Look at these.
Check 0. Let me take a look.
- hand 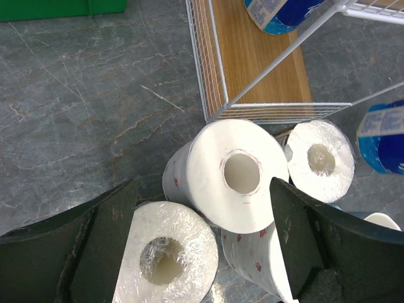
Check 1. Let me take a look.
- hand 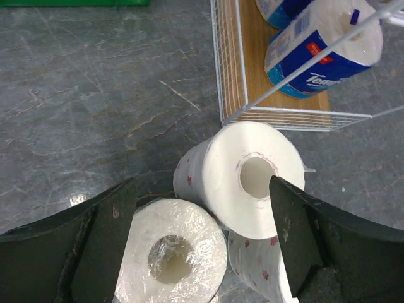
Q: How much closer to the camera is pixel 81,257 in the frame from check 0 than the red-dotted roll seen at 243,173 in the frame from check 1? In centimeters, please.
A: 14.2 cm.
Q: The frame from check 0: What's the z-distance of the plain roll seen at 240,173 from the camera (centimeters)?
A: 23.7 cm.
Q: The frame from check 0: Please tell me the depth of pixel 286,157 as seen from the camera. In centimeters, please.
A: 26.9 cm.
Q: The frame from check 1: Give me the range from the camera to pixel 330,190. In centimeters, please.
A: 40.0 cm.
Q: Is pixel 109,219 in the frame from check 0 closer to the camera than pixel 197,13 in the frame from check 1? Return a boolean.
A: True
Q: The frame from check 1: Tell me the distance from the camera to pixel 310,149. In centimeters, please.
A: 40.1 cm.
